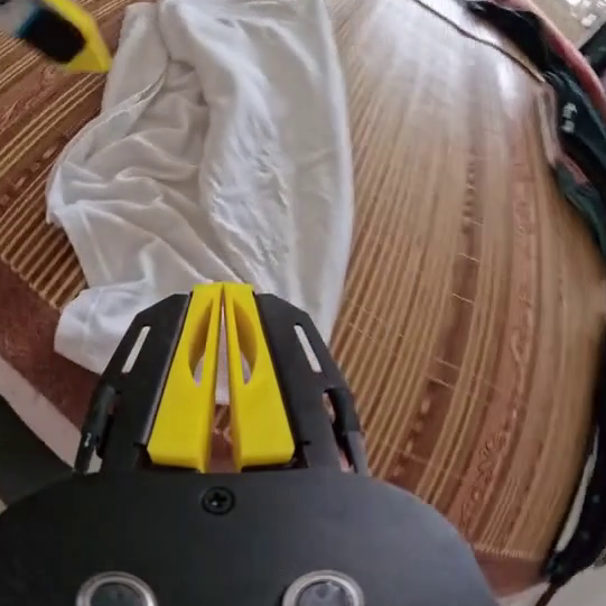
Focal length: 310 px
1. What's the 3D distance the spot at pixel <295, 488> to the spot at pixel <338, 298>?
[A] 52.5 centimeters
[B] 26.4 centimeters
[B]
2. What's the 3D distance the spot at pixel <391, 360> to the spot at pixel <411, 443>?
[A] 1.4 centimeters
[B] 2.6 centimeters
[C] 4.8 centimeters
[D] 8.8 centimeters
[D]
3. What's the 3D distance the spot at pixel <439, 100> to the spot at pixel <490, 149>?
[A] 98.9 centimeters
[B] 49.7 centimeters
[C] 12.5 centimeters
[D] 25.0 centimeters
[C]
4. At what distance from the camera does the spot at pixel <338, 298> appear?
[A] 15.2 centimeters
[B] 7.4 centimeters
[C] 64.0 centimeters
[D] 31.2 centimeters
[D]
5. the spot at pixel <490, 149> vs the spot at pixel <411, 443>, which is further away
[A] the spot at pixel <411, 443>
[B] the spot at pixel <490, 149>
[B]
6. Which is nearer to us in this shot, the spot at pixel <391, 360> or the spot at pixel <295, 488>?
[A] the spot at pixel <295, 488>
[B] the spot at pixel <391, 360>
[A]
7. nearer the camera? the spot at pixel <439, 100> or the spot at pixel <402, 482>
[A] the spot at pixel <402, 482>
[B] the spot at pixel <439, 100>
[A]
